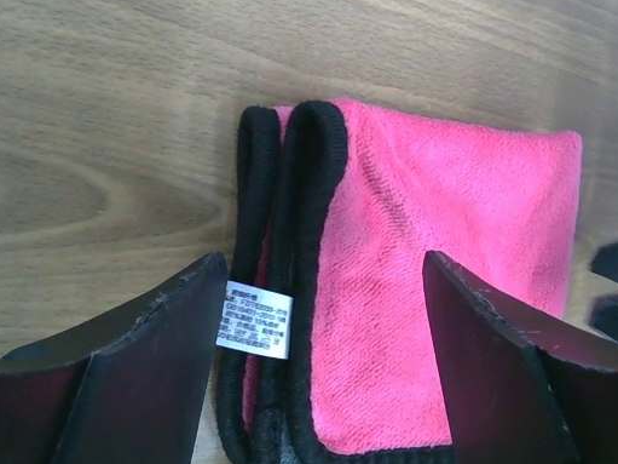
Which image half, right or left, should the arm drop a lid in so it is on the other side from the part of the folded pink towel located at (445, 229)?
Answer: left
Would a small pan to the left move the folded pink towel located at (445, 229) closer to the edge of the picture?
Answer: yes
